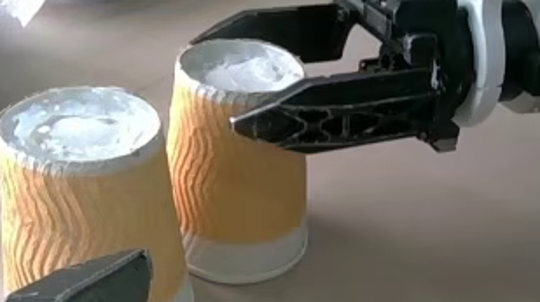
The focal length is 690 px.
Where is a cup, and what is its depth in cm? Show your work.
Pixel: (86, 192)
Edge pixels: (2, 239), (174, 208)
Apparent size = √((174 - 2)² + (239 - 208)²) = 175 px
Physical size ≈ 6.0 cm
Distance from the camera = focal length × physical size / apparent size = 690 × 6.0 / 175 = 23.7 cm
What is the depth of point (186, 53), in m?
0.269
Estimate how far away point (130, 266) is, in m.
0.093
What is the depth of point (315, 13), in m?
0.317
